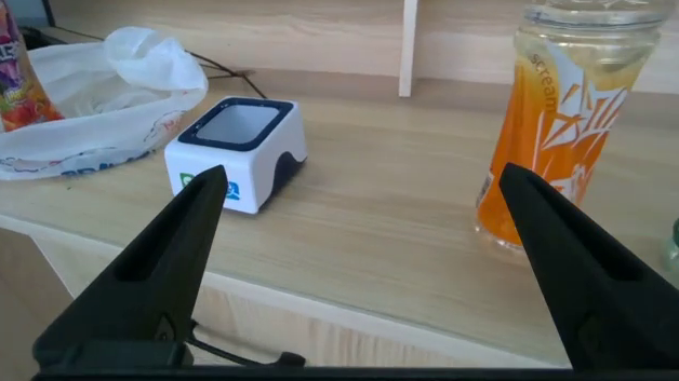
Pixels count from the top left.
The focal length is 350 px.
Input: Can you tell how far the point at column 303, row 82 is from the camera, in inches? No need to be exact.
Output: About 26 inches
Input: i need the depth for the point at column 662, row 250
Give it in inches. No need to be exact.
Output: About 10 inches
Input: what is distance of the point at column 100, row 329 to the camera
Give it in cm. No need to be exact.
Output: About 7 centimeters
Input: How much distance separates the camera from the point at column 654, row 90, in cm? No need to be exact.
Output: About 52 centimeters
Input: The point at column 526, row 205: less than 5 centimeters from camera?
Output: No
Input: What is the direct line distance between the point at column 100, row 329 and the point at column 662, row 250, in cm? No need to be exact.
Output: About 35 centimeters
